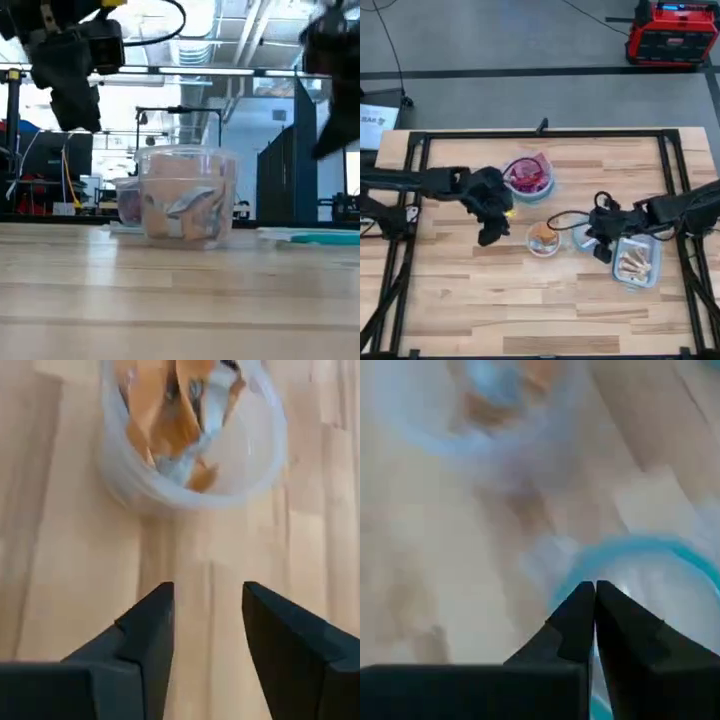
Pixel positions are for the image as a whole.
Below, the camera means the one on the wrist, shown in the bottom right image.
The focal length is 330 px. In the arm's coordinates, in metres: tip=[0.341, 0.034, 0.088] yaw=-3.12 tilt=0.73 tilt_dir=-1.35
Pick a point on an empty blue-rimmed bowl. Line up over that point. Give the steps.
Empty blue-rimmed bowl: pixel (672, 585)
Going straight down, the gripper lands at: (611, 625)
Error right in the image ≈ 0.039 m
Error up in the image ≈ 0.023 m
Image right, in the arm's axes = (cos(yaw), sin(yaw)) = (cos(-3.12), sin(-3.12)) = (-1.000, -0.022)
Image up, in the arm's axes = (-sin(yaw), cos(yaw)) = (0.022, -1.000)
Move = error right * image right + error up * image up = 0.039 * (-1.000, -0.022) + 0.023 * (0.022, -1.000) = (-0.038, -0.024) m
Goal = tip + move = (0.341, 0.034) + (-0.038, -0.024) = (0.303, 0.010) m
Length of the move = sqrt((-0.038)^2 + (-0.024)^2) = 0.045 m
Lined up before moving (within 0.02 m)? 0.045 >= 0.02, so no
